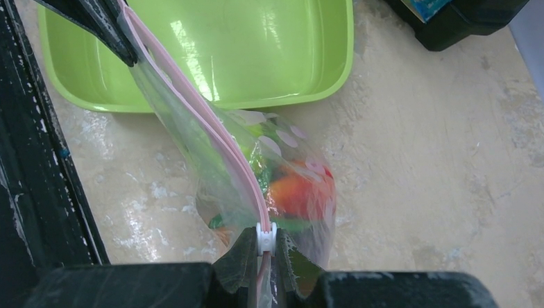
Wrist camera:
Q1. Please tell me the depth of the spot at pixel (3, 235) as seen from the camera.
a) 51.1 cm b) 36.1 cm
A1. b

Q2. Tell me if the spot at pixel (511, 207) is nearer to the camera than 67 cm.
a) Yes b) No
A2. a

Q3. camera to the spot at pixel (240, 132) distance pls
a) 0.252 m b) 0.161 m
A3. a

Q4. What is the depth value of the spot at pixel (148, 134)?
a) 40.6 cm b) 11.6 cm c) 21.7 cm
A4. a

